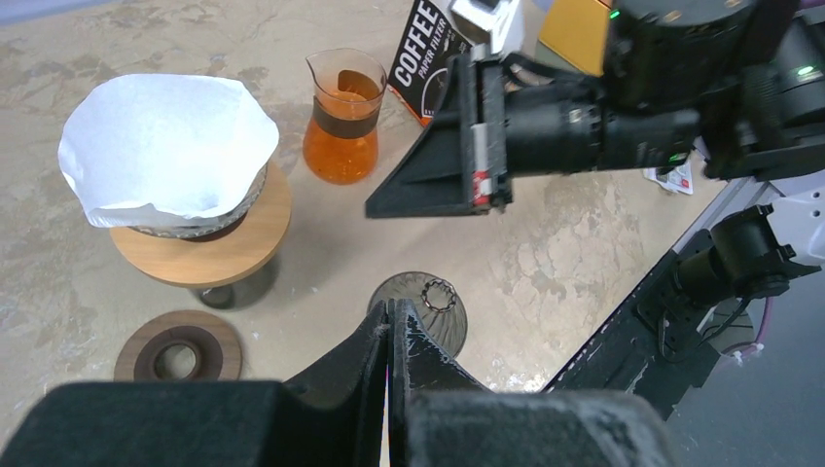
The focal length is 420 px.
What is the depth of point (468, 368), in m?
0.437
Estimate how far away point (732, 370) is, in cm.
50.2
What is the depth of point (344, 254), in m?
0.458
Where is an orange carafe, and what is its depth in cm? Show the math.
Pixel: (347, 73)
Endpoints: (342, 184), (347, 49)
Size in the image = √((347 - 342)² + (184 - 49)²) = 135 px
Actual size ≈ 14.5 cm
Depth = focal length · actual size / size in the image = 420 · 14.5 / 135 = 45.1 cm
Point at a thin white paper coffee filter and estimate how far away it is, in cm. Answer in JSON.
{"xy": [170, 138], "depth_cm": 25.7}
